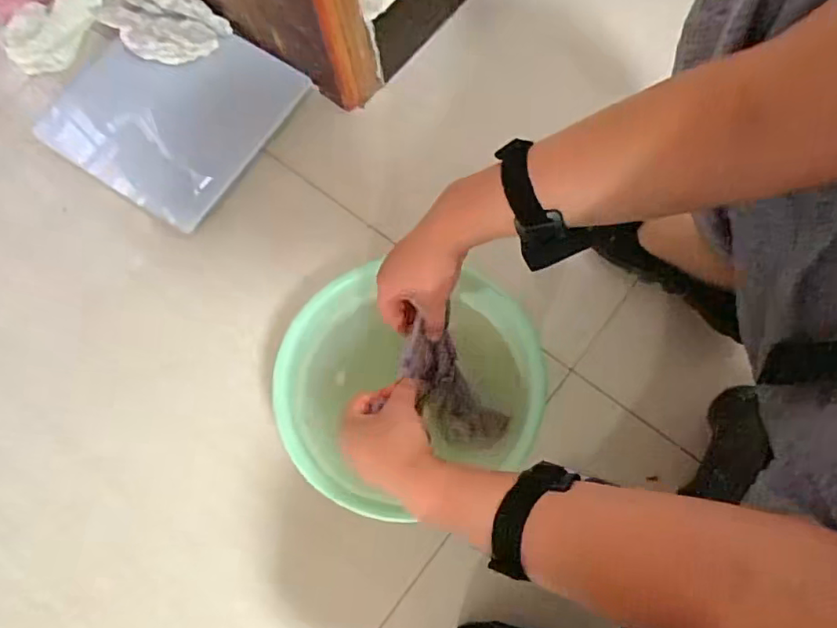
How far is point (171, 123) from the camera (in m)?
0.716
